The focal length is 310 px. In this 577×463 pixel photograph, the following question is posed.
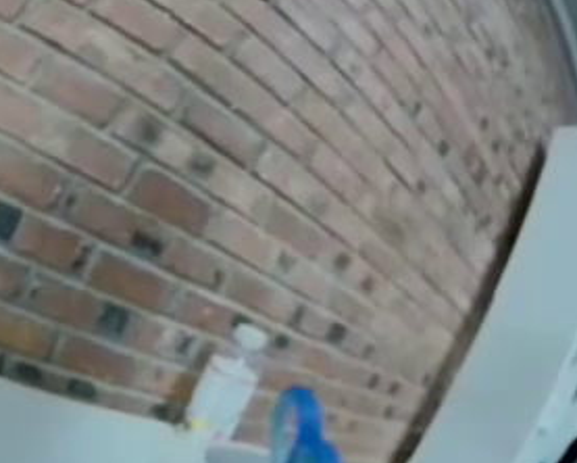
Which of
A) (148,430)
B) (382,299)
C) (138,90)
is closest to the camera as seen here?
(148,430)

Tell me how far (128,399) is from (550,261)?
967 millimetres

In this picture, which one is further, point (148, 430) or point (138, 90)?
point (138, 90)

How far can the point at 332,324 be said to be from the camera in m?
0.55

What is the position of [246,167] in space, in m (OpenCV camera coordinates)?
(-0.059, -0.090, 0.458)

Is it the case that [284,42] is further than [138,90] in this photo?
Yes

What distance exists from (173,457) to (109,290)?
0.22 m

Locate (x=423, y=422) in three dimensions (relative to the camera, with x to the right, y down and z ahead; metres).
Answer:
(0.392, 0.538, 0.730)

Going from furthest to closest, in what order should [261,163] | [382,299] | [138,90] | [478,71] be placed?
[478,71] > [382,299] > [261,163] > [138,90]

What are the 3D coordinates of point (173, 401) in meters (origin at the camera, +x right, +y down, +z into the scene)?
(-0.181, 0.244, 0.413)

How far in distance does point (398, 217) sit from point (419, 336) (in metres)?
0.30

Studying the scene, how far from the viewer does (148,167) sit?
39.8 cm

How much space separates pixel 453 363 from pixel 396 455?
32.0 cm

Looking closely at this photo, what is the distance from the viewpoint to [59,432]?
254mm

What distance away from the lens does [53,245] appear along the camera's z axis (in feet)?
1.14

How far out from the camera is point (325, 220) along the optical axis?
52.6 centimetres

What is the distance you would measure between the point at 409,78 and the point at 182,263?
538mm

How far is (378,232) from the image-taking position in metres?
0.58

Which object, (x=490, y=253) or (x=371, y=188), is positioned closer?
(x=371, y=188)

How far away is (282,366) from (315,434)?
43.7cm

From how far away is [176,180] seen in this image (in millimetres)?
414

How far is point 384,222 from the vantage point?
0.59 metres

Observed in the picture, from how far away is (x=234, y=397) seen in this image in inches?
13.81
